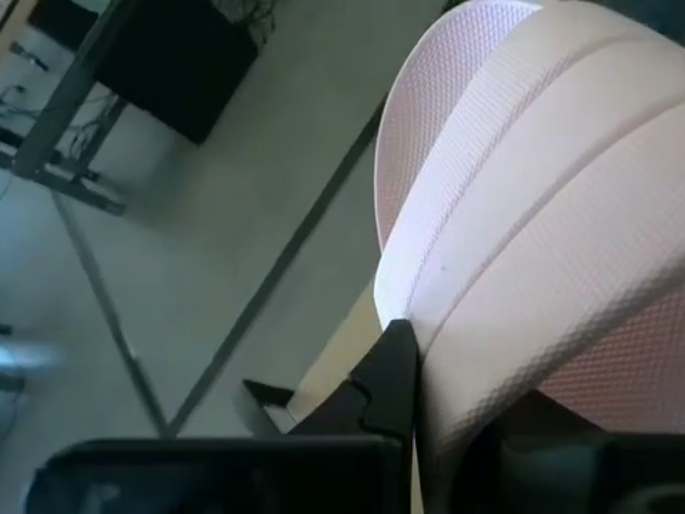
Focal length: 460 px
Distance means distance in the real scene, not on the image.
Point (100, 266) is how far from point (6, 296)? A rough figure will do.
~109 cm
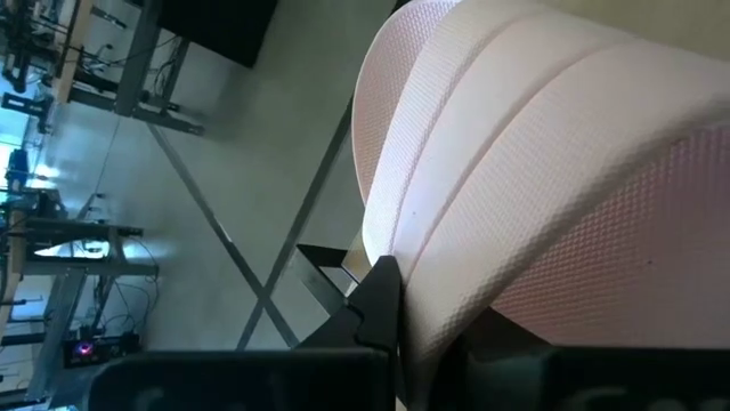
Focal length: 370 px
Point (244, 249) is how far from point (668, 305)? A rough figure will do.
~212 cm
